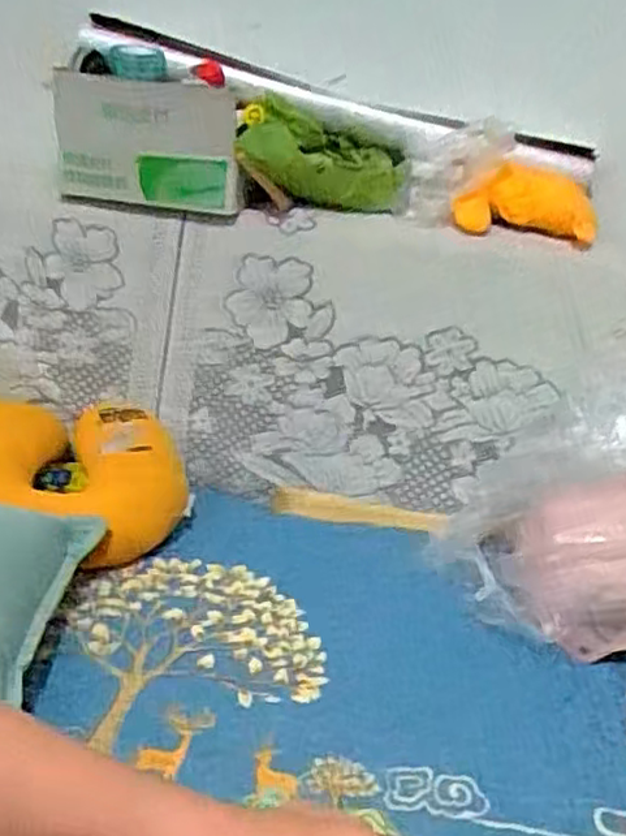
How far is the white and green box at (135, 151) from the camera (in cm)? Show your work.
Endpoints: (55, 132), (234, 153)
Physical size ≈ 22.5 cm
Size in pixels = √((234 − 55)² + (153 − 132)²) = 180 px
Focal length ≈ 820 px
Depth = focal length × physical size ÷ size in pixels = 820 × 22.5 ÷ 180 = 102.5 cm
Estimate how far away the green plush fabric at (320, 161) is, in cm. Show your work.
Endpoints: (238, 129), (400, 197)
Physical size ≈ 22.6 cm
Size in pixels = √((400 − 238)² + (197 − 129)²) = 176 px
Depth = focal length × physical size ÷ size in pixels = 820 × 22.6 ÷ 176 = 105.3 cm
